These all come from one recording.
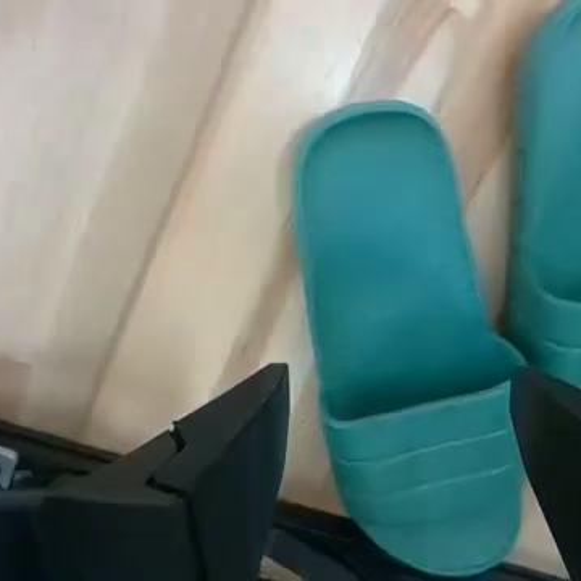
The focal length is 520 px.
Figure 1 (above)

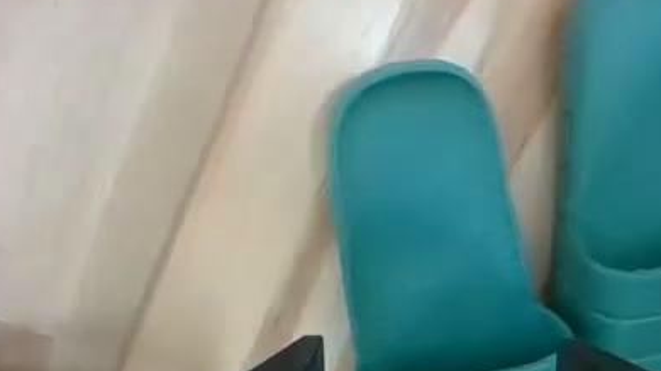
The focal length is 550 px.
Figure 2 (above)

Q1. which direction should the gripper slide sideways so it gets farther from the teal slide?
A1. Left

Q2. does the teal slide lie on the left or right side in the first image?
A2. Right

